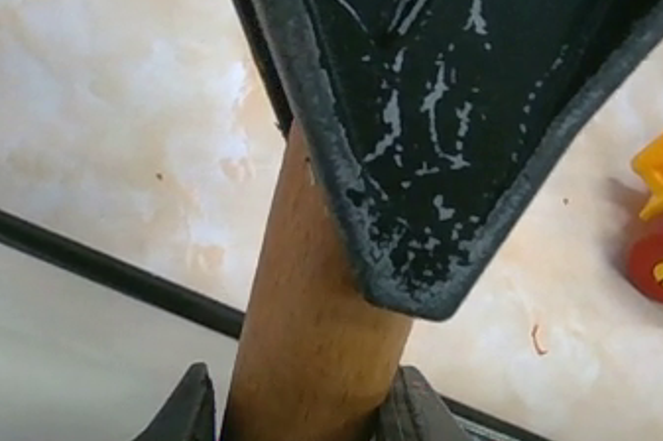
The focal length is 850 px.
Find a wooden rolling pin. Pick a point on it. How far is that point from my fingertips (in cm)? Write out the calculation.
Where the fingertips would meet: at (308, 384), depth ≈ 14.9 cm
Wooden rolling pin: at (321, 347), depth ≈ 11.3 cm
Ahead = object depth - fingertip depth = 11.3 - 14.9 = -3.6 cm
Right of the fingertips ≈ 0.2 cm
Down from the fingertips ≈ -1.0 cm
Straight-line distance = sqrt(ahead^2 + right^2 + down^2) = sqrt((-3.6)^2 + 0.2^2 + (-1.0)^2) = 3.7 cm
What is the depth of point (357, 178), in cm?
8.9
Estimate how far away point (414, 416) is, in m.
0.12
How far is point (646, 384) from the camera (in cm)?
23.8
